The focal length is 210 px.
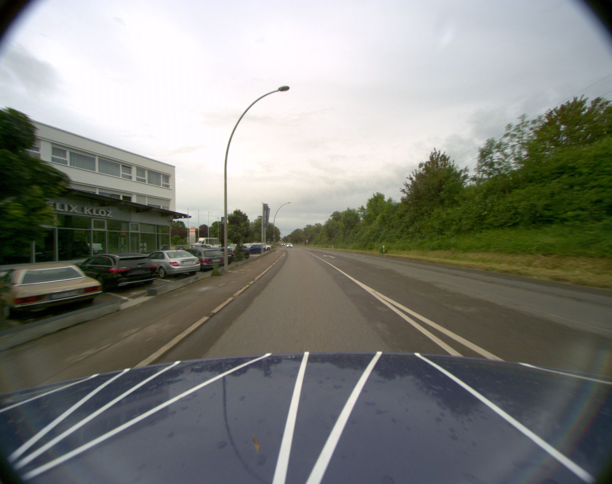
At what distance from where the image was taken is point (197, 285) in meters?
8.46

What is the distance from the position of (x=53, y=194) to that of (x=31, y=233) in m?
1.04

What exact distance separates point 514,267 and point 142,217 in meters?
28.8

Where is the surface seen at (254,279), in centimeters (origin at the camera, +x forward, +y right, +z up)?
(995, -242, -163)

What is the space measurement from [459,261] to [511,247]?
289cm

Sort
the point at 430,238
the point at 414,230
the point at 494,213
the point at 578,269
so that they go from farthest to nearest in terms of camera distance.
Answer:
the point at 414,230, the point at 430,238, the point at 494,213, the point at 578,269

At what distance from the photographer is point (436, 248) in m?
17.0

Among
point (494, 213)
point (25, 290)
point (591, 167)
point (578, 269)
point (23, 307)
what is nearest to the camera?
point (23, 307)

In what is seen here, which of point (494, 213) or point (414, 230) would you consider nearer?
point (494, 213)

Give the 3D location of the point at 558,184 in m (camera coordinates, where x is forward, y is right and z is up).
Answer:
(10.88, 12.70, 3.01)

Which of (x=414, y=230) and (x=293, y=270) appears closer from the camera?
(x=293, y=270)

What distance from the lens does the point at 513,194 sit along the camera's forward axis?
11946mm

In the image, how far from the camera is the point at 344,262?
1730cm

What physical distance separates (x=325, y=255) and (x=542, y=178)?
1853 centimetres

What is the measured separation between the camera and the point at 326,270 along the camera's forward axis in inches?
513

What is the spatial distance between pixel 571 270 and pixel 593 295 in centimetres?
281

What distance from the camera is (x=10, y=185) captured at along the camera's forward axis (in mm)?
4497

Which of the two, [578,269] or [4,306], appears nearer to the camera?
[4,306]

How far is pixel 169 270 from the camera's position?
10.6 meters

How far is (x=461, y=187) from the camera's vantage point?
18944 mm

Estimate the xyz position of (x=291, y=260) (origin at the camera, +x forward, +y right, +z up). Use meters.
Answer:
(20.91, -1.48, -1.57)

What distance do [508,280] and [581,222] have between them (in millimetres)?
4453

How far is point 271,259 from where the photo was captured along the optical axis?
2246cm
